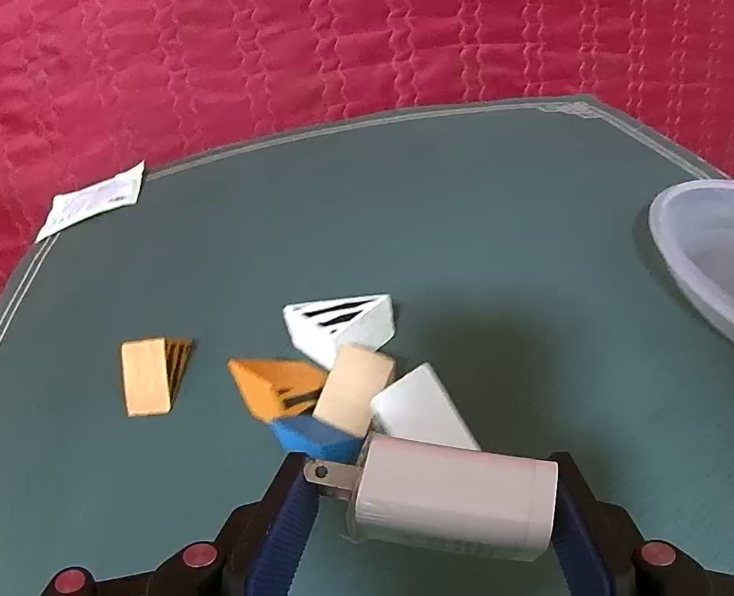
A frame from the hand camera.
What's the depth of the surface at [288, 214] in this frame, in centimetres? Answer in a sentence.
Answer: In this image, the depth of the surface at [288, 214] is roughly 40.5 centimetres.
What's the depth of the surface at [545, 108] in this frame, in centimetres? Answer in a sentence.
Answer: In this image, the depth of the surface at [545, 108] is roughly 57.5 centimetres.
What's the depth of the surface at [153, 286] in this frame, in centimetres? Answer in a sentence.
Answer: In this image, the depth of the surface at [153, 286] is roughly 35.0 centimetres.
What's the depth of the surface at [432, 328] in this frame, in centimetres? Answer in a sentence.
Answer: In this image, the depth of the surface at [432, 328] is roughly 27.0 centimetres.
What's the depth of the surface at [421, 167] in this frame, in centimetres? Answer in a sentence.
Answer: In this image, the depth of the surface at [421, 167] is roughly 44.6 centimetres.
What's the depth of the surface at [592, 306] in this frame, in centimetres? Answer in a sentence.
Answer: In this image, the depth of the surface at [592, 306] is roughly 26.5 centimetres.
